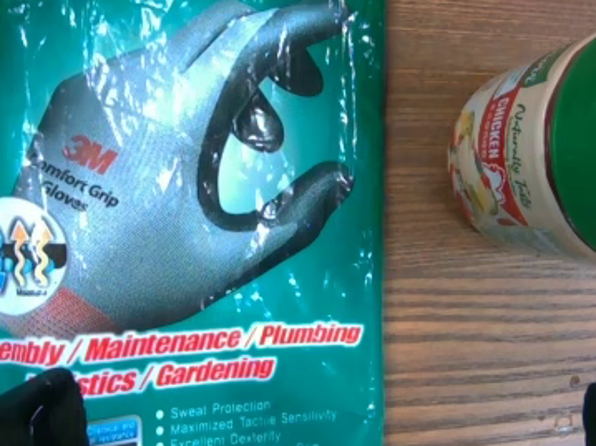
- For this image, determine the depth of point (537, 276). In centimeters, please.
- roughly 19.7 cm
- What is the depth value of point (520, 294)? In centimeters, please.
- roughly 19.6 cm
- Could you estimate how far point (117, 330) is from the camera? In centimeters, please.
- roughly 15.7 cm
